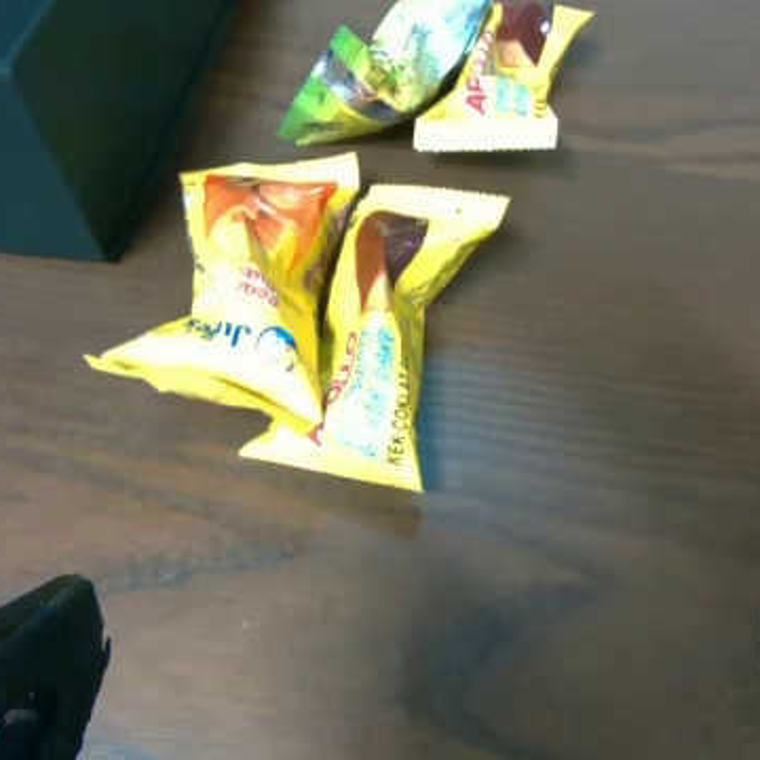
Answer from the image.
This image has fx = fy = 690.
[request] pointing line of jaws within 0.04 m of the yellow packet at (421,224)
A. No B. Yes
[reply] B
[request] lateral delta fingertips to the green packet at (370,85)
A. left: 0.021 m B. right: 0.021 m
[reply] A
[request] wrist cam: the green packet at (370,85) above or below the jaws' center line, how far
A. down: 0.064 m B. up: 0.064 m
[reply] B
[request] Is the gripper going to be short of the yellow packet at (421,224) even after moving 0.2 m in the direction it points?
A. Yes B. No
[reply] B
